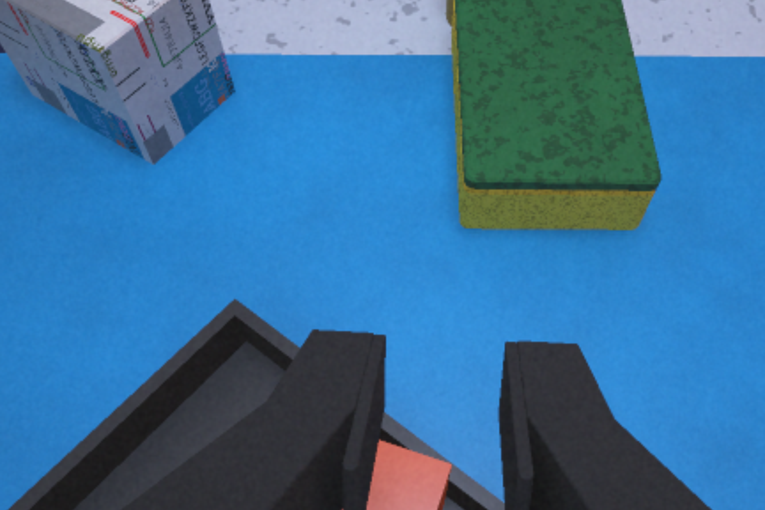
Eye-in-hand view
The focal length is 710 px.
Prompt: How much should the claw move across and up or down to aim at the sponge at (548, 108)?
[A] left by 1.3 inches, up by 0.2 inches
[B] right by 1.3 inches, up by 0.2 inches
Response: B

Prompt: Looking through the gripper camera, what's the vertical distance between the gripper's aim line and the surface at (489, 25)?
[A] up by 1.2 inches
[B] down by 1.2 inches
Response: A

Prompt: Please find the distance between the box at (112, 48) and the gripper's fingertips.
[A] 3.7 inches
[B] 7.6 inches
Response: B

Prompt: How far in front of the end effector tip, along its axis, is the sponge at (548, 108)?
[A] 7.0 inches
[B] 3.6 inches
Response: A

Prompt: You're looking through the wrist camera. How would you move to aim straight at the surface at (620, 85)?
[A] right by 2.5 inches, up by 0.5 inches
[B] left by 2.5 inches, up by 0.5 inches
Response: A

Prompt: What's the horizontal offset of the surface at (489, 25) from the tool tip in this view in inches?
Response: right by 0.5 inches

